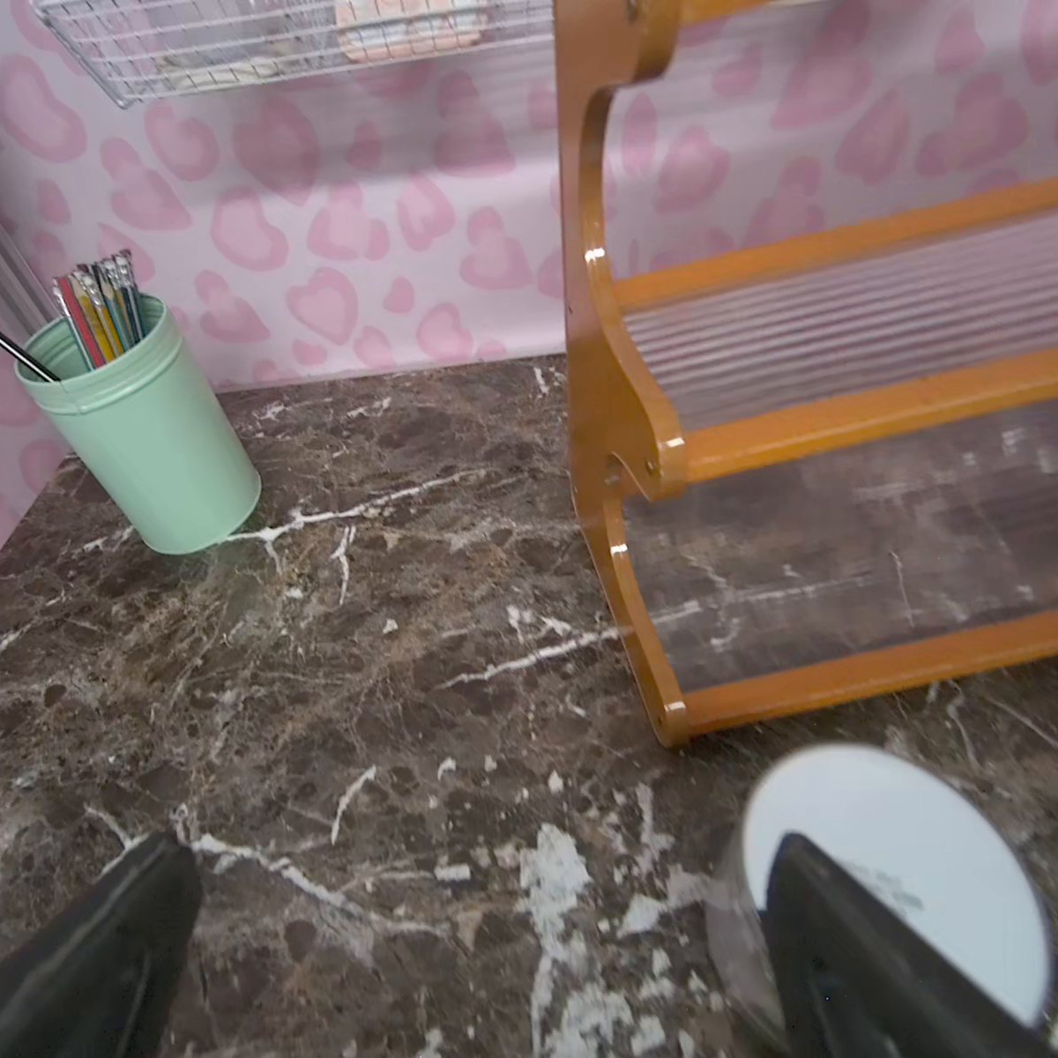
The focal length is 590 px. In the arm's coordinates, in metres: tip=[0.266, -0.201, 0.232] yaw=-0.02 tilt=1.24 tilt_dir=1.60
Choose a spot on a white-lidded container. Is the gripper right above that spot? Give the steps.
White-lidded container: pixel (874, 809)
Where the gripper would land: (545, 1034)
Error right in the picture ≈ 0.121 m
Error up in the picture ≈ 0.045 m
Picture right, in the arm's axes = (cos(yaw), sin(yaw)) = (cos(-0.02), sin(-0.02)) = (1.000, -0.020)
Picture up, in the arm's axes = (-sin(yaw), cos(yaw)) = (0.020, 1.000)
Move = error right × picture right + error up × picture up = 0.121 × (1.000, -0.020) + 0.045 × (0.020, 1.000) = (0.122, 0.043) m
Goal = tip + move = (0.266, -0.201) + (0.122, 0.043) = (0.388, -0.158) m
Length of the move = √(0.122² + 0.043²) = 0.129 m
Lined up (within 0.02 m)? 0.129 ≥ 0.02, so no
